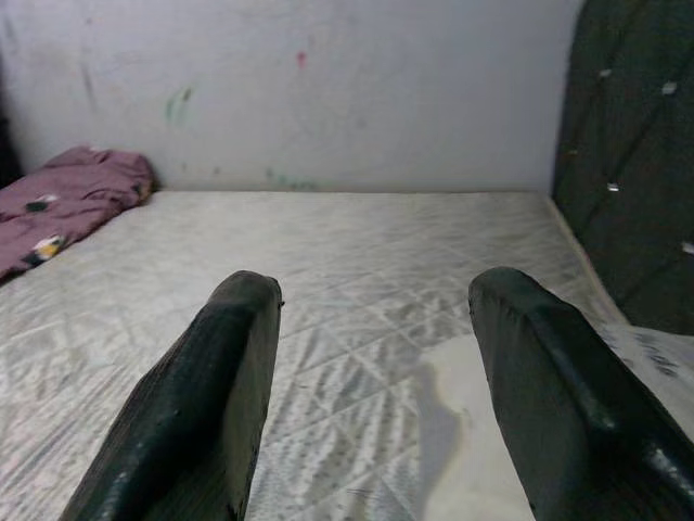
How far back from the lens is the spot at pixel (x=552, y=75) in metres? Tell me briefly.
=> Close to 1.058 meters.
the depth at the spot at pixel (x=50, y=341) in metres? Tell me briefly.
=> Somewhere near 0.776 meters.
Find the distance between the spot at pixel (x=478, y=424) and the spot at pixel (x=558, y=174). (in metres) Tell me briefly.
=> ~0.875 meters
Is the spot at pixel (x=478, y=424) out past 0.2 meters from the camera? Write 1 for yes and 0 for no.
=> 1
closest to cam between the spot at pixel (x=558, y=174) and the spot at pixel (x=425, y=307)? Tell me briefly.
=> Looks like the spot at pixel (x=425, y=307).
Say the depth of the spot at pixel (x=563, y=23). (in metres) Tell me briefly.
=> Its depth is about 1.003 meters.
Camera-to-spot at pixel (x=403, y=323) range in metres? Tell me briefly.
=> The depth is 0.738 meters.
